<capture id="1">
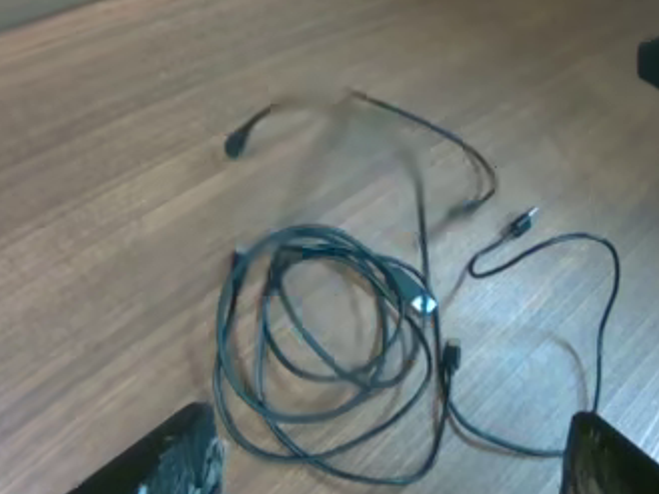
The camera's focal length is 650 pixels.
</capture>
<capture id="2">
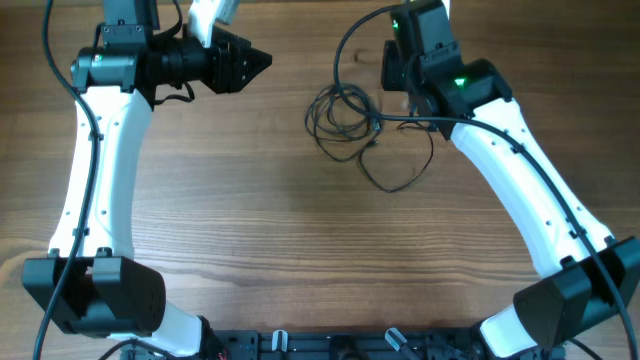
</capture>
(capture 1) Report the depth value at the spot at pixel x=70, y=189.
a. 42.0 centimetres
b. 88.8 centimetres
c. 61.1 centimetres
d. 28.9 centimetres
a. 42.0 centimetres
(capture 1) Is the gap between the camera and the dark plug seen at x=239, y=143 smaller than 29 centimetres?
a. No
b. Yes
a. No
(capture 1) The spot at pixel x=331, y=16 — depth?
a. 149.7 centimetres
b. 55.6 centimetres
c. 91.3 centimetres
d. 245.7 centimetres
b. 55.6 centimetres
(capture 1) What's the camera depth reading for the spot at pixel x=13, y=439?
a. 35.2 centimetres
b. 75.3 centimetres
a. 35.2 centimetres
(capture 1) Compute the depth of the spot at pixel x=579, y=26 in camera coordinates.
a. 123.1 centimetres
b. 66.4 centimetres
b. 66.4 centimetres
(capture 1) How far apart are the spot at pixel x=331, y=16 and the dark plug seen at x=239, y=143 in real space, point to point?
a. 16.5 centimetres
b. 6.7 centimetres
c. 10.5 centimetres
a. 16.5 centimetres
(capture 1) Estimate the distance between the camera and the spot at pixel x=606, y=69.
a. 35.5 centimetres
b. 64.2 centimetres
b. 64.2 centimetres
